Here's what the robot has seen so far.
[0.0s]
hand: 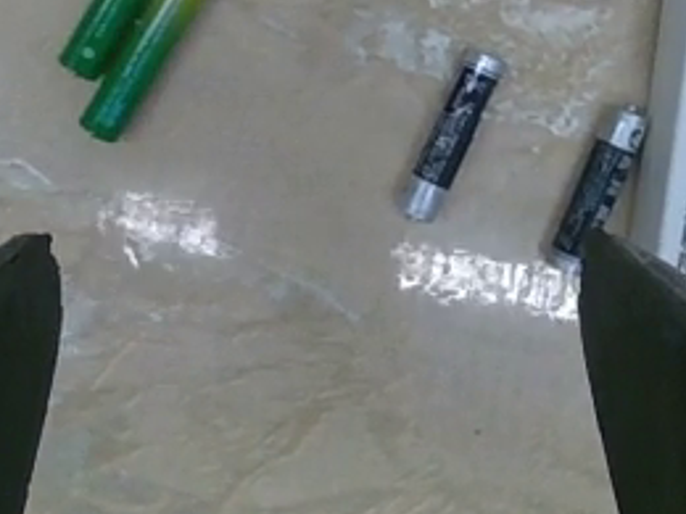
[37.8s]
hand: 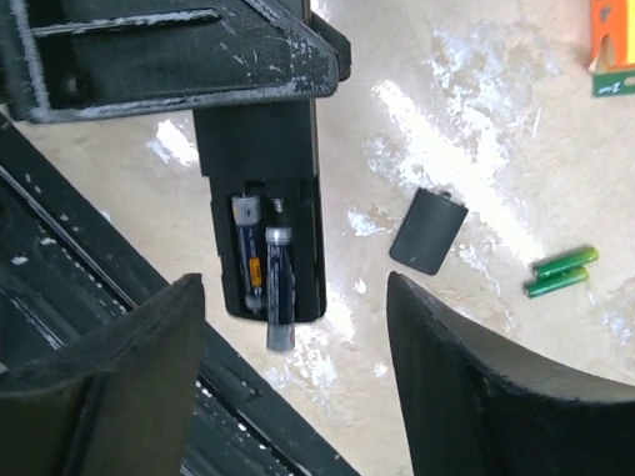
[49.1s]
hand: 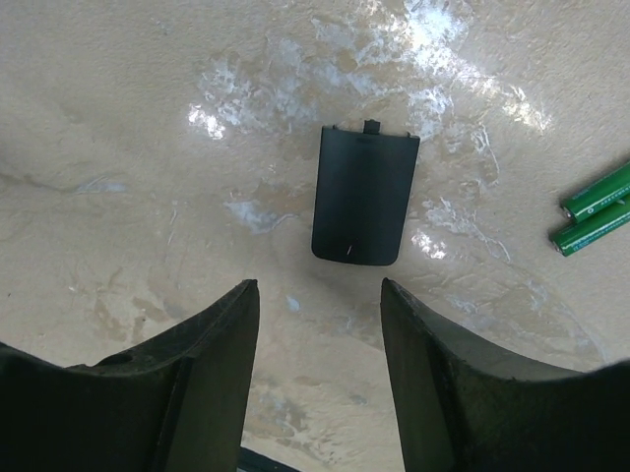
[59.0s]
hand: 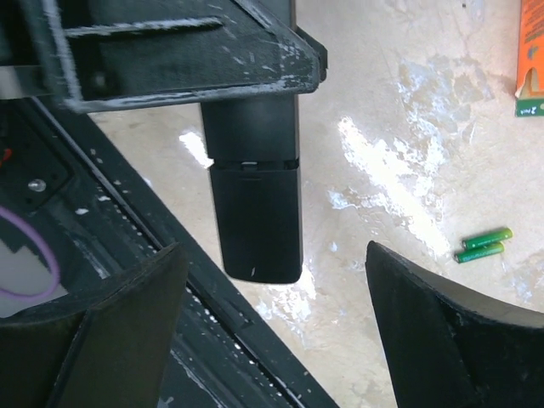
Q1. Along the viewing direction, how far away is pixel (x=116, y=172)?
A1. around 347 millimeters

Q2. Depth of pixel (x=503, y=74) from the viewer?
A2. around 300 millimeters

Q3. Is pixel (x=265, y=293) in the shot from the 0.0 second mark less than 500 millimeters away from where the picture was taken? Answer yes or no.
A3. yes

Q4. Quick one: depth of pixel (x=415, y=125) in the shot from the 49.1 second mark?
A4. around 149 millimeters

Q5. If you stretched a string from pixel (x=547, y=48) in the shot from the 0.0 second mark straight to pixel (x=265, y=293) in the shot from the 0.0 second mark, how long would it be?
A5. around 91 millimeters

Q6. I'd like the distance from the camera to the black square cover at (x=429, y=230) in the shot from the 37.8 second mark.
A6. around 355 millimeters

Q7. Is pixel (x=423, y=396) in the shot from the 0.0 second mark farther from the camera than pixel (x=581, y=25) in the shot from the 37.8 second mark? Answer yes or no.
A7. no

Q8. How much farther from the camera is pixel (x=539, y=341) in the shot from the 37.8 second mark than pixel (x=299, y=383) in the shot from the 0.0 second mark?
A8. 107 millimeters

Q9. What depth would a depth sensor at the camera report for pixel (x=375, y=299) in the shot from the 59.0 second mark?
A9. around 133 millimeters

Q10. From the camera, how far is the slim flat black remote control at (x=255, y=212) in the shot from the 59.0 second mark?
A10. around 141 millimeters

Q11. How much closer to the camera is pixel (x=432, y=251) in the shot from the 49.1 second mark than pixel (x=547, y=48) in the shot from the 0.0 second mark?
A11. 75 millimeters

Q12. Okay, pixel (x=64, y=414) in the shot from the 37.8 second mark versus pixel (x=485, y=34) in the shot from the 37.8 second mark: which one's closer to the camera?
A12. pixel (x=64, y=414) in the shot from the 37.8 second mark

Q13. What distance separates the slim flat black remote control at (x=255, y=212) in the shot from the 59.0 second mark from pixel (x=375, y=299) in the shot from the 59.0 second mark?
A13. around 60 millimeters

